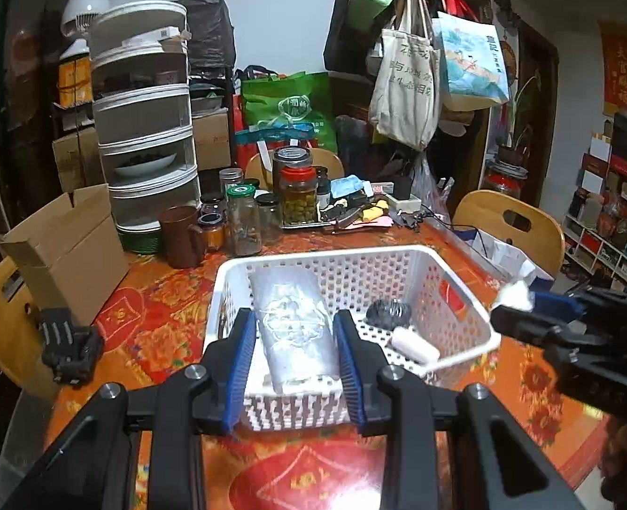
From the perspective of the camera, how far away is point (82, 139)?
2.450 ft

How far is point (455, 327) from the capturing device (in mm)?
340

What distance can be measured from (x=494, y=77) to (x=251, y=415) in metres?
1.077

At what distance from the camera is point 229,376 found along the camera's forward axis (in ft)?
0.248

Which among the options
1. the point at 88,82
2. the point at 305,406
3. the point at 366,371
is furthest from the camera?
the point at 88,82

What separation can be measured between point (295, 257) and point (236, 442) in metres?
0.256

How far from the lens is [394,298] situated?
456mm

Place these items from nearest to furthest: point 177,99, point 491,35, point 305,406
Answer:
point 305,406, point 177,99, point 491,35

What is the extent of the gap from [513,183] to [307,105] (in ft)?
5.735

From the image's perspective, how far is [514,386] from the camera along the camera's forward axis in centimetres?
32.7

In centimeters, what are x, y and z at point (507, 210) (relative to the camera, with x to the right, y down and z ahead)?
(61.4, -13.0, 75.2)

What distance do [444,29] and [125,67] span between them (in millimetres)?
910

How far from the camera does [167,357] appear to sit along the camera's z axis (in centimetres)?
37.7

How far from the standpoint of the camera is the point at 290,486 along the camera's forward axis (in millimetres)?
238

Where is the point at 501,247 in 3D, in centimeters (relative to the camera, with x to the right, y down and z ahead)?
(57.0, -1.5, 73.9)

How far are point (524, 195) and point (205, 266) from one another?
2961mm

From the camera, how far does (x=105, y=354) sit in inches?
14.06

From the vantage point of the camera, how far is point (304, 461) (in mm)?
266

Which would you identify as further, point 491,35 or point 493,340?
point 491,35

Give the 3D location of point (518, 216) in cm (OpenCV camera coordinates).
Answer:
(64.7, -11.2, 73.7)

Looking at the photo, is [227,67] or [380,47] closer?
[380,47]

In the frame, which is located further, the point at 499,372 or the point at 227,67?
the point at 227,67

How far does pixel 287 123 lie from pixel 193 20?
56.6cm
